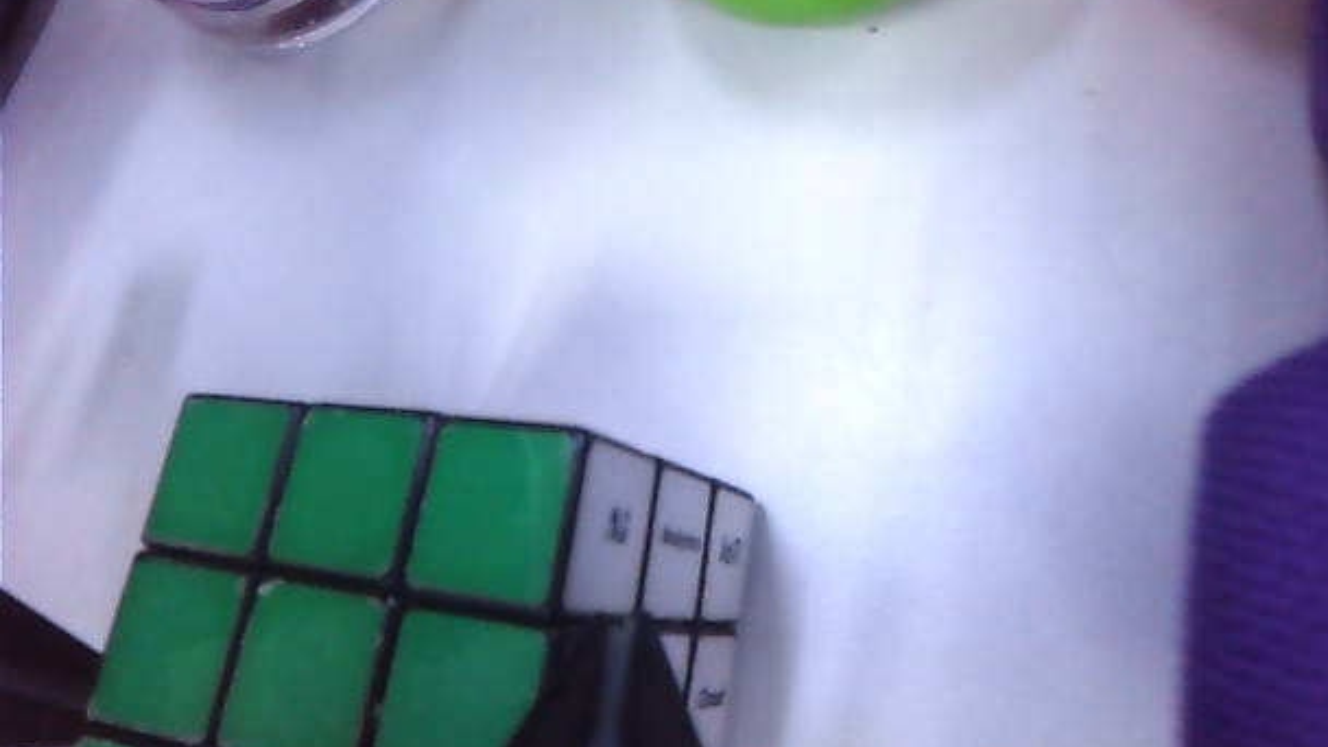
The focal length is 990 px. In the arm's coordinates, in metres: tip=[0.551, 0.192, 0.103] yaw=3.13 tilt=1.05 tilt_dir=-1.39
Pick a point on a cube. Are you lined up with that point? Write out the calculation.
Cube: at (361, 586)
Where the gripper would land if lowered vertically: (779, 674)
Offset right in the picture ≈ -0.028 m
Offset up in the picture ≈ 0.005 m
Picture right, in the arm's axes = (cos(yaw), sin(yaw)) = (cos(3.13), sin(3.13)) = (-1.000, 0.012)
Picture up, in the arm's axes = (-sin(yaw), cos(yaw)) = (-0.012, -1.000)
Move = offset right × picture right + offset up × picture up = -0.028 × (-1.000, 0.012) + 0.005 × (-0.012, -1.000) = (0.028, -0.005) m
New position = tip + move = (0.551, 0.192) + (0.028, -0.005) = (0.579, 0.187) m
Length of the move = √(0.028² + (-0.005)²) = 0.028 m
Lined up (within 0.02 m)? 0.028 ≥ 0.02, so no
